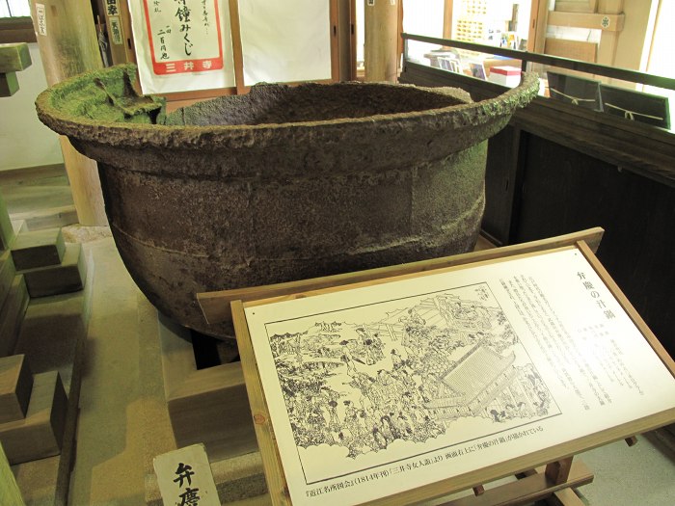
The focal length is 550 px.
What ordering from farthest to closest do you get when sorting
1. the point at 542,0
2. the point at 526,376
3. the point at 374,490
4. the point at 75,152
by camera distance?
the point at 542,0 → the point at 75,152 → the point at 526,376 → the point at 374,490

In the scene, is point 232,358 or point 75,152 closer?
point 232,358

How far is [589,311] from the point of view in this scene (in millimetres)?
1293

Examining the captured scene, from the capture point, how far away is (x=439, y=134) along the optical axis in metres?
1.26

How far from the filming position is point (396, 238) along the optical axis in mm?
1452

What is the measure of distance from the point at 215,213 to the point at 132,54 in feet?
8.66

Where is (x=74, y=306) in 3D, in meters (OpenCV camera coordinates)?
(-1.25, 0.25, 2.61)

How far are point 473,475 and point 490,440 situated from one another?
8 cm

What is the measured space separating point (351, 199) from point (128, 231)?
70 centimetres

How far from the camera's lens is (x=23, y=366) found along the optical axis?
1844mm

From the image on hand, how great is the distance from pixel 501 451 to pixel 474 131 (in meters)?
0.75

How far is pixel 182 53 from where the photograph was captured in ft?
11.7

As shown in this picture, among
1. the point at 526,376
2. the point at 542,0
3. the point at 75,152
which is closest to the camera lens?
the point at 526,376

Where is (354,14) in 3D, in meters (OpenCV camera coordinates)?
(0.12, -1.73, 3.99)

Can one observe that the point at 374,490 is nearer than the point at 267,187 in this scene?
Yes

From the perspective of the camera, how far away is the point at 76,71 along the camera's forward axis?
3199 millimetres

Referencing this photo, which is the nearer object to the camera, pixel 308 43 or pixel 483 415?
pixel 483 415

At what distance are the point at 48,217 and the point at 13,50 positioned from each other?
6.87ft

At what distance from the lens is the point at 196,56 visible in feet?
11.8

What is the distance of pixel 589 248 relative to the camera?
4.74ft

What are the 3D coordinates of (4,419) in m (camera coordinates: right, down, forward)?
(-1.08, 0.54, 1.78)

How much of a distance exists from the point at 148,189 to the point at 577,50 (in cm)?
459

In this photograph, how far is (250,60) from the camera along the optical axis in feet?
12.4
